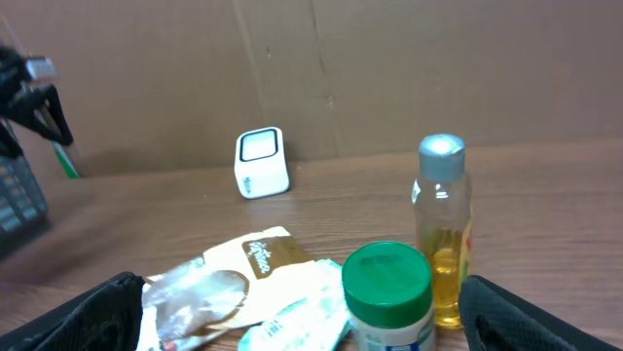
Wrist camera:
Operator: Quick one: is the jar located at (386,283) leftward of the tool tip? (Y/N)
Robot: N.
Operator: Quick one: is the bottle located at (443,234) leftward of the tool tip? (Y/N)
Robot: N.
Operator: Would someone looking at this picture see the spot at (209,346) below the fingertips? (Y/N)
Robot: Y.
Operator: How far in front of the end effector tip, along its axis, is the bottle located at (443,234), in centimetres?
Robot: 12.1 centimetres in the pointing direction.
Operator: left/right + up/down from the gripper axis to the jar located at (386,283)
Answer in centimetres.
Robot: The sideways and vertical offset from the gripper's axis to the jar located at (386,283) is 5.4 centimetres right and 8.9 centimetres down.
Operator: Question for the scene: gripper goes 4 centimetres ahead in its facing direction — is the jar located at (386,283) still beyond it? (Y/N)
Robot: Y.
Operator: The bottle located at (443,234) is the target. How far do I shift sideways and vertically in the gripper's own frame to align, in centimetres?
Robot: Move the gripper 9.8 centimetres right and 6.5 centimetres down.
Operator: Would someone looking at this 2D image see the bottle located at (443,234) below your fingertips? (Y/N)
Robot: N.
